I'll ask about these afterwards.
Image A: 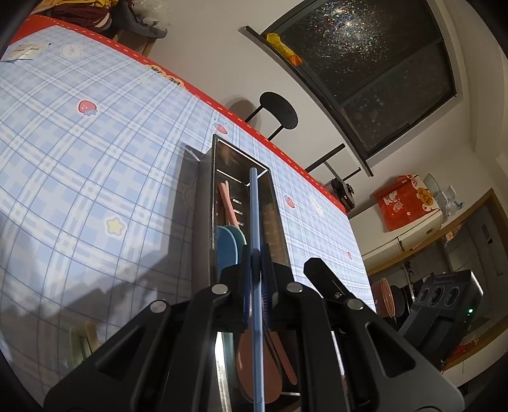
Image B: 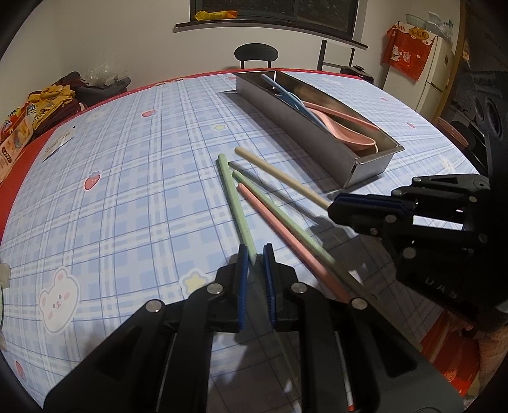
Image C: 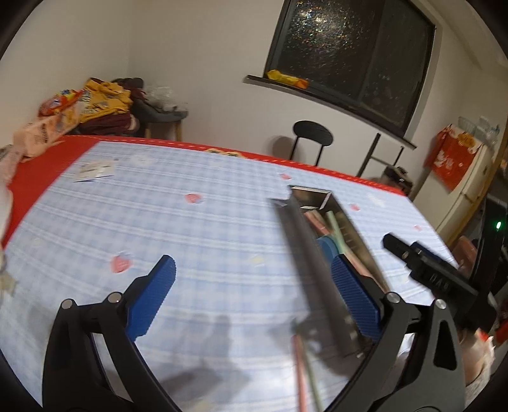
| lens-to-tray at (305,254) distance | 0.271 m |
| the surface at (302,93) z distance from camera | 1.039 m |
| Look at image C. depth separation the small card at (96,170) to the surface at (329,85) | 0.826 m |
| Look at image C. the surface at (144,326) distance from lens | 0.064 m |
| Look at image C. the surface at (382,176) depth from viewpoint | 1.244 m |
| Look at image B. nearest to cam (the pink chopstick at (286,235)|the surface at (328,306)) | the surface at (328,306) |
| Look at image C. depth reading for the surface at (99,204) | 0.240 m |
